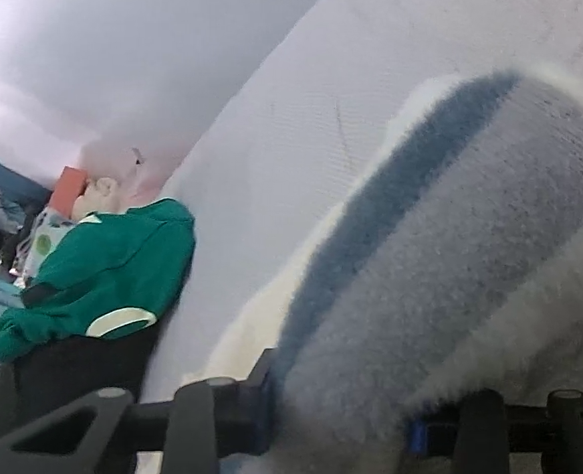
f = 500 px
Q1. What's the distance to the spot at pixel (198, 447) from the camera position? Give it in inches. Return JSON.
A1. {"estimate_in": 2.9}

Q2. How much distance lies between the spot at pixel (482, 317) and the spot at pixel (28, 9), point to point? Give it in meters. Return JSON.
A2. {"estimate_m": 2.194}

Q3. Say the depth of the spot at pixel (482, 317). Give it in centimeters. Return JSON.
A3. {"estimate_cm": 9.1}

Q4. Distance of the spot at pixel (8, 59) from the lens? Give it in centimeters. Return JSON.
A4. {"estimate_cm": 185.2}

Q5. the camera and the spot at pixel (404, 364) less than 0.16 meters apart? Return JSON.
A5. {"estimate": true}

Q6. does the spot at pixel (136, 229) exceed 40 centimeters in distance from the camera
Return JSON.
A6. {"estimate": true}

